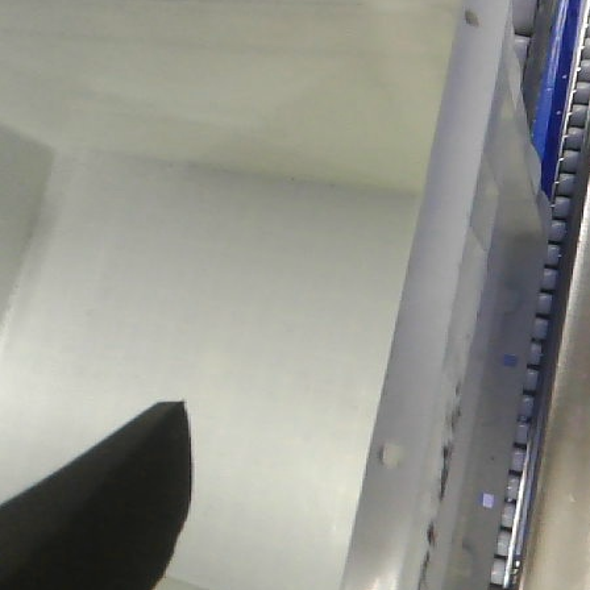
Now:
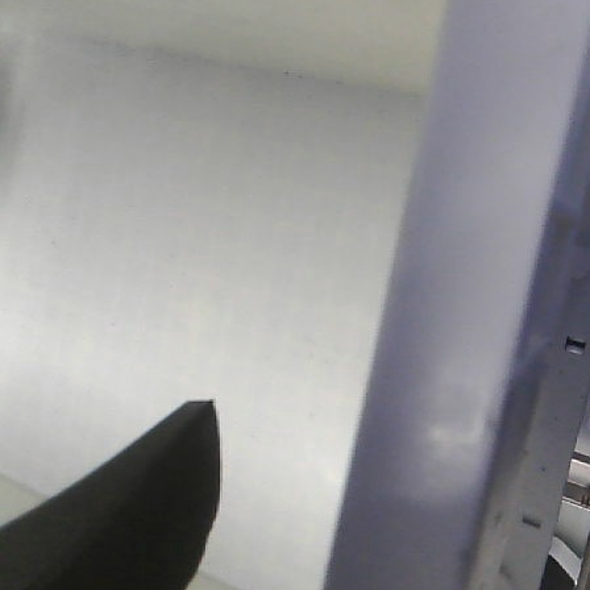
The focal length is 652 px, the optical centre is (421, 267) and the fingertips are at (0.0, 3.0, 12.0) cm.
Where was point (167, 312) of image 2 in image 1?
[185, 364]
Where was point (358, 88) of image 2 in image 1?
[345, 188]
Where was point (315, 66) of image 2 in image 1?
[316, 170]
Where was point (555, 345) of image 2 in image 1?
[494, 364]
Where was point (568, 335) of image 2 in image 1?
[503, 354]
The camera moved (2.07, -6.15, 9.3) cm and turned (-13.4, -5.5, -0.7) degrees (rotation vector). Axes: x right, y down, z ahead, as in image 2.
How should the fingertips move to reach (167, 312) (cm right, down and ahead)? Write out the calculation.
In image 1: (185, 364)
Lens distortion: small
With the camera's turn undone = (185, 364) rotated by (13.4, 5.5, 0.7) degrees = (255, 208)
Parallax in y = 208 - 312 = -104 px
Pixels from centre = 208 - 267 = -59 px
Depth = (focal length * move down - pixels from centre * move ahead) / parallax = (652 * (-6.15) - (-59) * 9.3) / (-104) = (-4009.8 - (-548.7)) / (-104) = -3461.1 / (-104) = 33.3 cm
Right of the camera = (x - centre x) * depth / focal length = (167 - 421) * 33.3 / 652 = -13.0 cm
Down from the camera = (y - centre y) * depth / focal length = (312 - 267) * 33.3 / 652 = 2.3 cm
From the fingertips = (right, down, depth) - fingertips = (-13.0, 2.3, 33.3) - (0.0, 3.0, 12.0) = (-13.0, -0.7, 21.3) cm
If I closed now, would that point be between the fingertips? no
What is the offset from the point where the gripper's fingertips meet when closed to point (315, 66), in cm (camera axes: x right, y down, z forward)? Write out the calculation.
In image 1: (316, 170)
Lens distortion: small
With the camera's turn undone = (316, 170) rotated by (13.4, 5.5, 0.7) degrees = (377, 6)
Parallax in x = 377 - 315 = 62 px
Pixels from centre = 377 - 421 = -44 px
Depth = (focal length * move right - pixels from centre * move ahead) / parallax = (652 * 2.07 - (-44) * 9.3) / 62 = (1349.64 - (-409.2)) / 62 = 1758.84 / 62 = 28.4 cm
Right of the camera = (x - centre x) * depth / focal length = (315 - 421) * 28.4 / 652 = -4.6 cm
Down from the camera = (y - centre y) * depth / focal length = (66 - 267) * 28.4 / 652 = -8.8 cm
From the fingertips = (right, down, depth) - fingertips = (-4.6, -8.8, 28.4) - (0.0, 3.0, 12.0) = (-4.6, -11.8, 16.4) cm
If I closed now, would that point be between the fingertips? no
